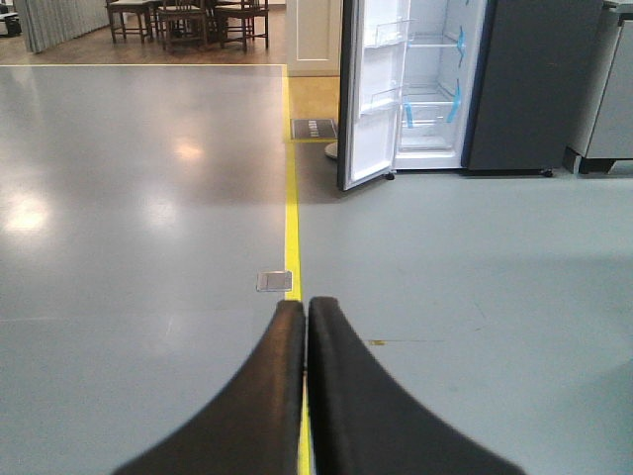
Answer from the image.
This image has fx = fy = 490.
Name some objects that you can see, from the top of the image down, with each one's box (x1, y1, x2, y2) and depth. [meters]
- black refrigerator: [337, 0, 602, 191], 2.323 m
- stainless steel appliance: [566, 0, 633, 173], 2.410 m

